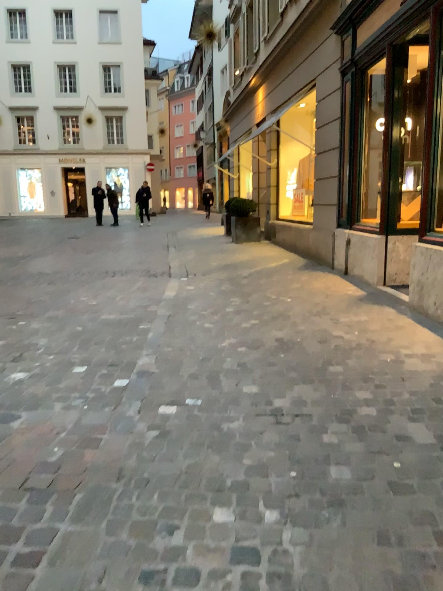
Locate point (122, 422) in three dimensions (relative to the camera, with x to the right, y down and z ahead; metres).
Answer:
(-0.52, 0.71, 2.62)

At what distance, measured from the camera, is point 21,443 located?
2414 millimetres

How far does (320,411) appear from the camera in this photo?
2.73 meters

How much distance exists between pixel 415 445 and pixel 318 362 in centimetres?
120

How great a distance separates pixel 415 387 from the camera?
297 cm

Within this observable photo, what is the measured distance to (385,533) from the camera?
1.77 meters

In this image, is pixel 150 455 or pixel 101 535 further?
pixel 150 455

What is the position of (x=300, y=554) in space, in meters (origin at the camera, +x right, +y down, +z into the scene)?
(0.27, 0.90, 1.67)

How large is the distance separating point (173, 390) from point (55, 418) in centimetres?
71

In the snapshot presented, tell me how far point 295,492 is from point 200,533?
45 cm

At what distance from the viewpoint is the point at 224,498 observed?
1.97 meters

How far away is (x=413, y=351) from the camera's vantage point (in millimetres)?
3629

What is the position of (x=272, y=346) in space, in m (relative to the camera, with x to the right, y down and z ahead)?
(0.41, 0.45, 3.85)

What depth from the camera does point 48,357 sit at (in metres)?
3.63

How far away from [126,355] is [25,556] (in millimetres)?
2013

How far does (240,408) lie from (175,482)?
2.55ft

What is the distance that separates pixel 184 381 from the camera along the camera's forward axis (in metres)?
3.18

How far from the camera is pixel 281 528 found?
180 centimetres

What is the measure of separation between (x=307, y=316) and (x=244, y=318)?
23.6 inches
